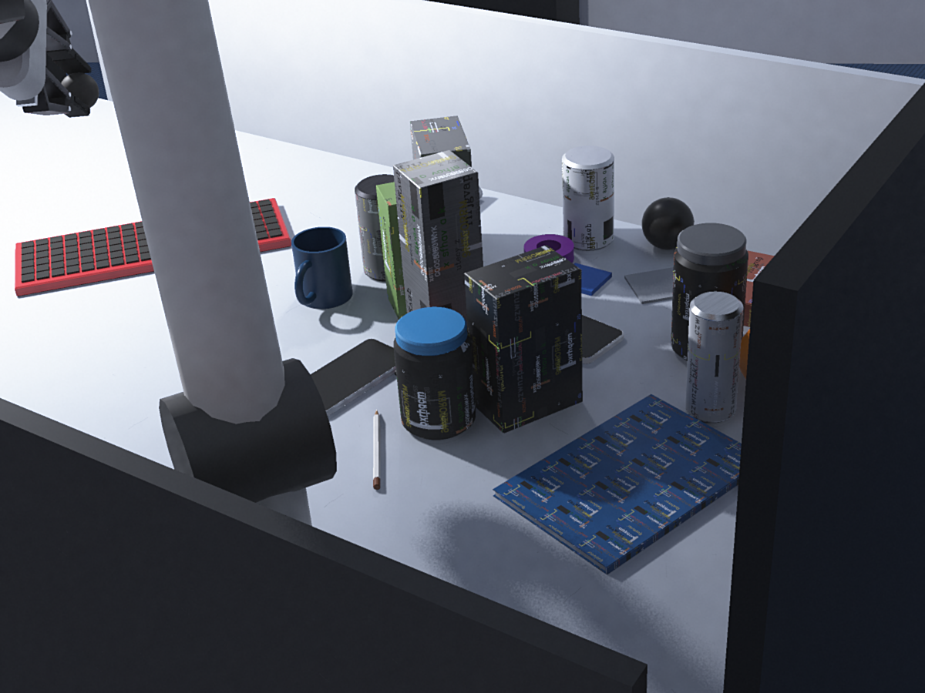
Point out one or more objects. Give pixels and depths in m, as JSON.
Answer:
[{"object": "pencil", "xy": [376, 452], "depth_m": 1.357}, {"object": "ball", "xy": [82, 88], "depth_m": 1.366}]

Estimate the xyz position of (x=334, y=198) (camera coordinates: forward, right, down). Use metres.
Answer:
(1.870, -0.182, -0.211)

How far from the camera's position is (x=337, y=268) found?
1.593 m

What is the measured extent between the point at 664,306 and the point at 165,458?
2.005ft

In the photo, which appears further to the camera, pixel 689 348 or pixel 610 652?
pixel 689 348

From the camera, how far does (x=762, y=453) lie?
0.614m

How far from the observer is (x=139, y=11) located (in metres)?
0.897

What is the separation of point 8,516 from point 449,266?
56.6cm

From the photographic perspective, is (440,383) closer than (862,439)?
No

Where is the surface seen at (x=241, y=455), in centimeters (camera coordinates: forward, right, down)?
(103.0, -17.3, 8.6)

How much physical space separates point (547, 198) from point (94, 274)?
74.7 centimetres

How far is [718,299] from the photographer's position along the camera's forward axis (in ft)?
4.358

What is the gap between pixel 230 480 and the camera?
103.2 centimetres

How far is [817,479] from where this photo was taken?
68.0 cm

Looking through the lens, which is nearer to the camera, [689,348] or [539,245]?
[689,348]

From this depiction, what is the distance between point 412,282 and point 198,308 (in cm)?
52.7

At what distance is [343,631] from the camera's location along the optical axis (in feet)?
2.918

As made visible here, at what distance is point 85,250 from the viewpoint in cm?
174.4
